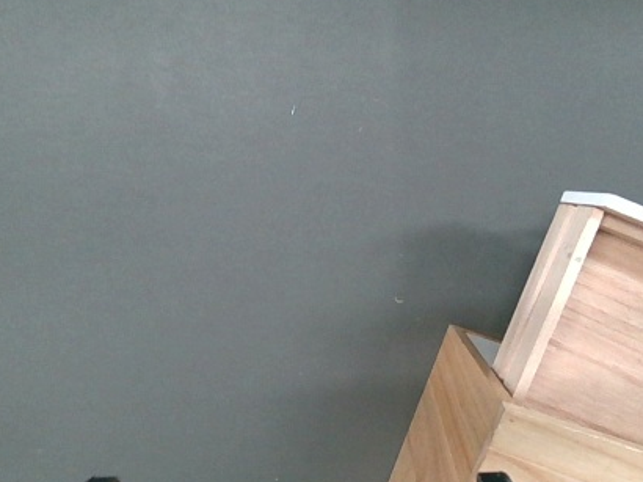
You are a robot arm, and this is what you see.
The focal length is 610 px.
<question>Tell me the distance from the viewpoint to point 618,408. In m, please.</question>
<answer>It's 0.471 meters away.</answer>
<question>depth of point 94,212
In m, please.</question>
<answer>The camera is 0.589 meters from point 94,212.</answer>
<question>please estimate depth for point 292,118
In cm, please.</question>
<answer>Its depth is about 57.1 centimeters.</answer>
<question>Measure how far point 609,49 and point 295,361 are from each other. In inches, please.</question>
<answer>Roughly 16.3 inches in a straight line.</answer>
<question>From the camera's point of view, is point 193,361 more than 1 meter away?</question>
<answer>No</answer>
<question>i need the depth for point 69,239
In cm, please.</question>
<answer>Somewhere near 59.3 centimeters.</answer>
